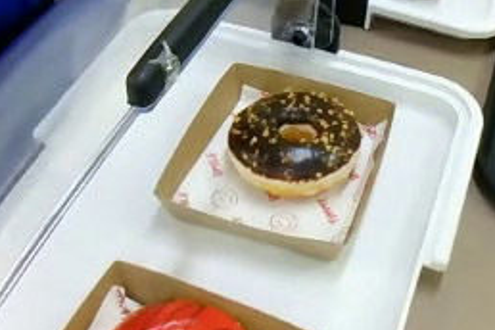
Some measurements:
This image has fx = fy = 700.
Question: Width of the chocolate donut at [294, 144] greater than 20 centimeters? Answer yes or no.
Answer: no

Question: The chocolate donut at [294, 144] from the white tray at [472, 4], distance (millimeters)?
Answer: approx 291 millimeters

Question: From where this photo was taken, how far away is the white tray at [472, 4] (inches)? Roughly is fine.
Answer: About 26 inches from the camera.

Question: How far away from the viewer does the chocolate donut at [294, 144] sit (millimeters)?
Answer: The chocolate donut at [294, 144] sits about 476 millimeters away.

